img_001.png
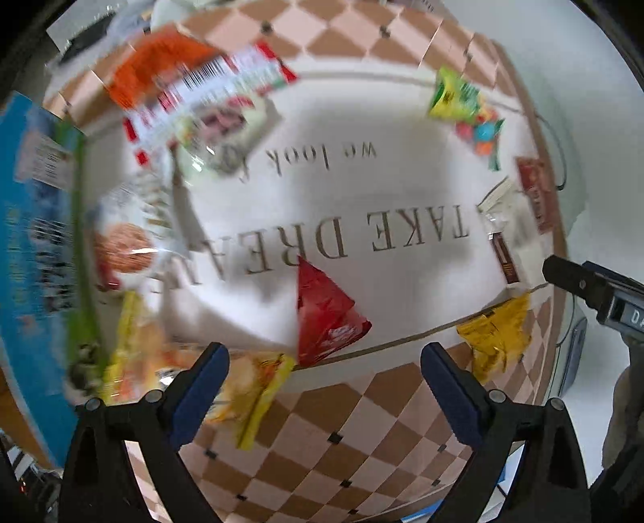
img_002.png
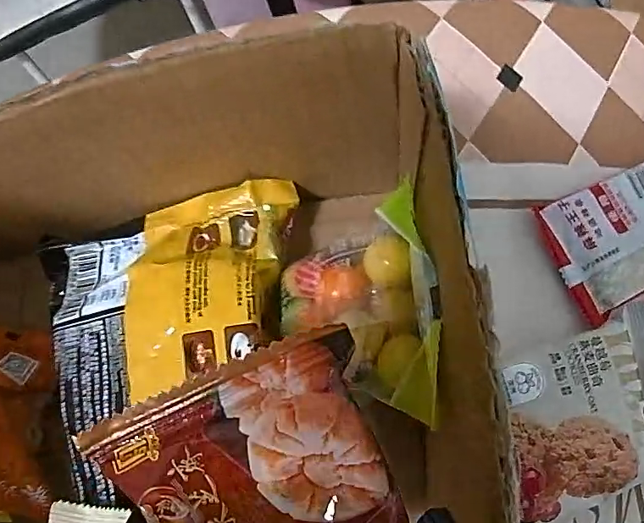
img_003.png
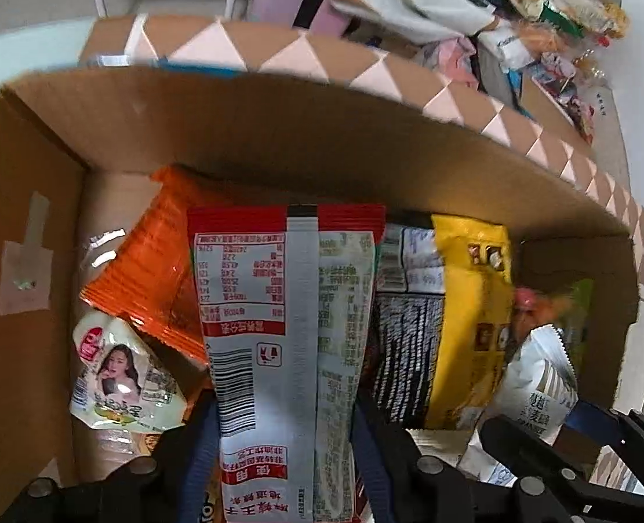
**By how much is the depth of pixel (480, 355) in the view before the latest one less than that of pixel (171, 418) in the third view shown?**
0.041 metres

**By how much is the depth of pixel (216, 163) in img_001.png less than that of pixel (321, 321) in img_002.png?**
0.034 metres

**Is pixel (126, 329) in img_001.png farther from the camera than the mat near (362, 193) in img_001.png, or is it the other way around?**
The mat near (362, 193) in img_001.png

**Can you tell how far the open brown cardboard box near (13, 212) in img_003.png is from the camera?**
0.096 metres

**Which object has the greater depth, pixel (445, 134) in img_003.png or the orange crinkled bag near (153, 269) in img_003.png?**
The orange crinkled bag near (153, 269) in img_003.png

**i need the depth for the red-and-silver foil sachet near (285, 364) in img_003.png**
0.112 metres

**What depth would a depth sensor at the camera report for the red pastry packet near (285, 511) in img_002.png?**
0.094 metres

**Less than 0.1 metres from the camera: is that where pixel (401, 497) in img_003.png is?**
Yes

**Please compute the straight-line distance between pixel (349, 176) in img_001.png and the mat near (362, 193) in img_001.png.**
0.014 metres

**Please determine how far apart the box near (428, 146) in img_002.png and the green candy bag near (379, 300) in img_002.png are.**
0.052 metres

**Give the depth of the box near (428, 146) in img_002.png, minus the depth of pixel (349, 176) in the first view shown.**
-0.025 metres

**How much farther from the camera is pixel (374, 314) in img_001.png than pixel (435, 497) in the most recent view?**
0.109 metres

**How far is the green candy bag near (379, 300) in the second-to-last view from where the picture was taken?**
0.161 metres

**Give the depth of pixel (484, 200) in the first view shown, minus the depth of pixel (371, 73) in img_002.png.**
0.028 metres

